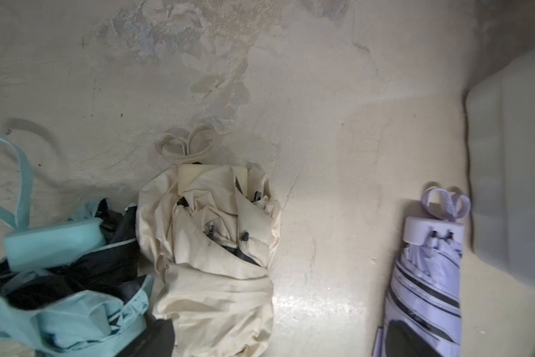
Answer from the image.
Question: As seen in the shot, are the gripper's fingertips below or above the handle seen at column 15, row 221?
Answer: below

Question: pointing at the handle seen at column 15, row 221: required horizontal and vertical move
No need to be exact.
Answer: left: 17cm, then up: 1cm

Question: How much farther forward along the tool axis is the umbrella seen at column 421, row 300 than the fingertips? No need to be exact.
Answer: 8cm

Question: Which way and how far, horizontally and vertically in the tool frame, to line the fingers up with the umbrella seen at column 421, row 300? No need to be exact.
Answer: right: 12cm, then down: 7cm

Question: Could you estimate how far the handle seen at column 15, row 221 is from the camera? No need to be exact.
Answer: 15cm

